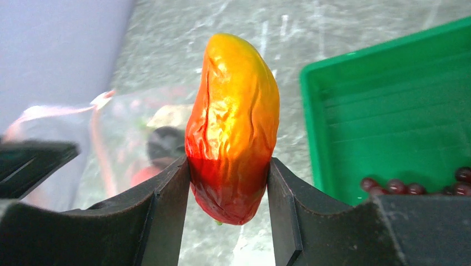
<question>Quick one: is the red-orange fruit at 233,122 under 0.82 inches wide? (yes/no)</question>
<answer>no</answer>
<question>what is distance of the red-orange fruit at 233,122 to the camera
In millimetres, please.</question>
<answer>about 117 millimetres</answer>
